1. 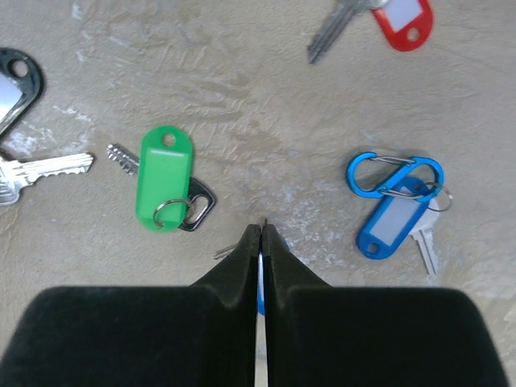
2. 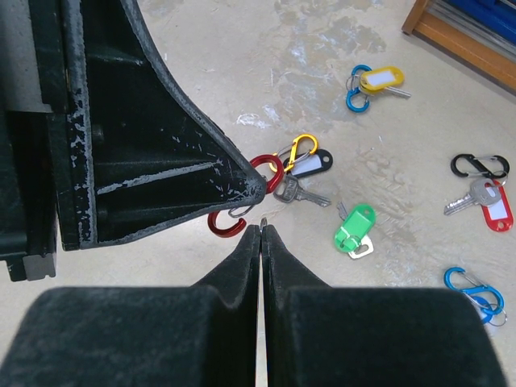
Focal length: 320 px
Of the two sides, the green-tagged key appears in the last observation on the right.
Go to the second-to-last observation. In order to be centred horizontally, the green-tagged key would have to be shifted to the right.
